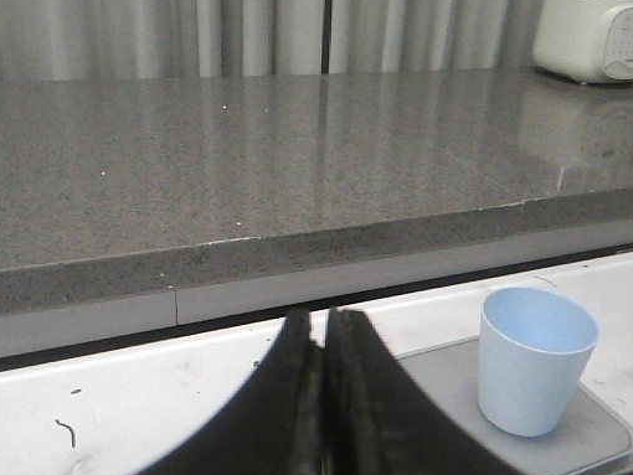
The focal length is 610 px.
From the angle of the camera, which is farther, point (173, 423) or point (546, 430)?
point (173, 423)

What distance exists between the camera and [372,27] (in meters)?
1.212

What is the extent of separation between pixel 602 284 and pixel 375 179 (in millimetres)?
285

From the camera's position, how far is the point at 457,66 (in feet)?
4.368

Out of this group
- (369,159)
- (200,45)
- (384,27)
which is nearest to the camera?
(369,159)

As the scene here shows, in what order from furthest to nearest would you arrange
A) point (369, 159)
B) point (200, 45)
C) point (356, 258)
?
point (200, 45) > point (369, 159) > point (356, 258)

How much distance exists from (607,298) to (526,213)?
0.128 m

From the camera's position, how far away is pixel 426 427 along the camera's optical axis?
0.076m

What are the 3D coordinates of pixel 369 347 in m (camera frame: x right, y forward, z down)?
(0.009, 0.101, 0.018)

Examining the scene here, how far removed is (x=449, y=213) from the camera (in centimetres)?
62.2

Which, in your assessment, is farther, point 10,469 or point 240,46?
point 240,46

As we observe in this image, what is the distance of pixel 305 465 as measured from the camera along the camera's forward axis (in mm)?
73

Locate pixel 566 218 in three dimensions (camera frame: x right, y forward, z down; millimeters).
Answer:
(284, 689, -21)

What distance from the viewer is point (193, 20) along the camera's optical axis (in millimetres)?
1082

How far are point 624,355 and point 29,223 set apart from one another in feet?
1.855

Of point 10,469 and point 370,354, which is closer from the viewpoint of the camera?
point 370,354

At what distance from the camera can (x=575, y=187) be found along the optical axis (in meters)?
0.694

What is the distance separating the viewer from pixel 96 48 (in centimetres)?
105.6

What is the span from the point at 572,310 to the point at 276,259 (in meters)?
0.263

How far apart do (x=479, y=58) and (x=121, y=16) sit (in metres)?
0.753

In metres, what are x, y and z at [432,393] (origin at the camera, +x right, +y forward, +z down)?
(0.088, 0.466, 0.118)

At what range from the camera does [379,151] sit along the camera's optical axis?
77.4 centimetres

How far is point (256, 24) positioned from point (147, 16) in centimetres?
19.5
